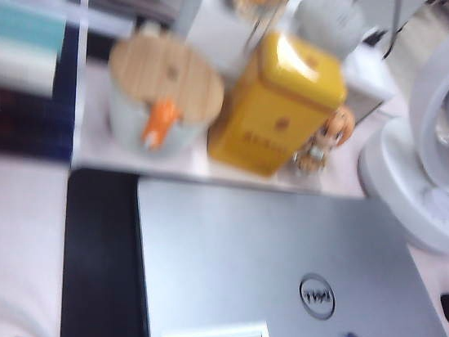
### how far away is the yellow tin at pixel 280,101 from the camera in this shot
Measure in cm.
About 34.7 cm

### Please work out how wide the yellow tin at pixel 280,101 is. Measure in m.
About 0.094 m

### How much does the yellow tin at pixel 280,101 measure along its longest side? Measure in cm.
About 14.6 cm

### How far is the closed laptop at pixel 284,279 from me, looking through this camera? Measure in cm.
About 34.9 cm

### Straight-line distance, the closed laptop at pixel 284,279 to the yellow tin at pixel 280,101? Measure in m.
About 0.166 m

